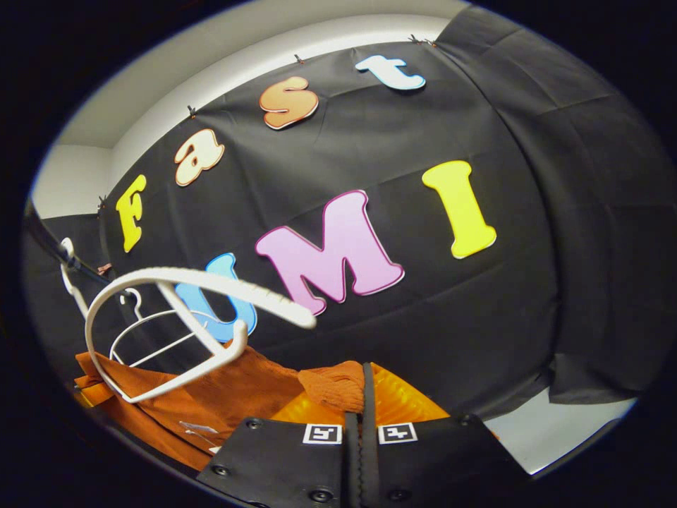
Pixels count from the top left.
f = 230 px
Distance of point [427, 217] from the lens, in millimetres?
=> 563 millimetres
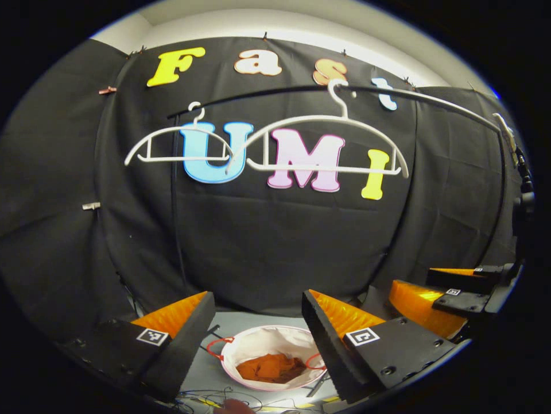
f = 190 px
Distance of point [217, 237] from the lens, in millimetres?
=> 819 millimetres
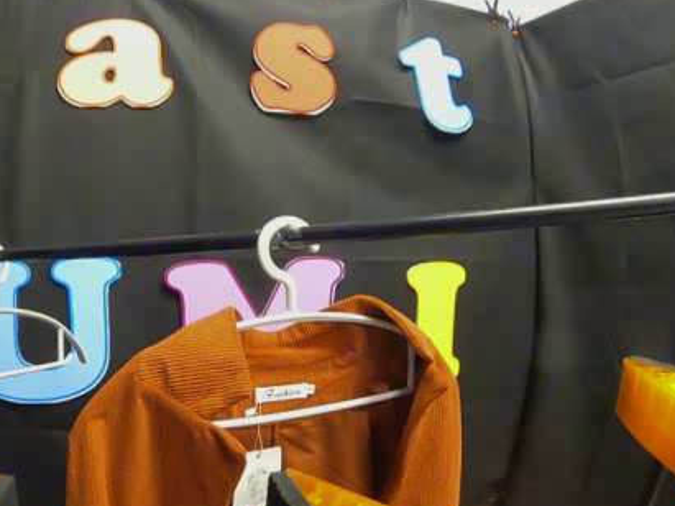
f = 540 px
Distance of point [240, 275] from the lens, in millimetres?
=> 986 millimetres
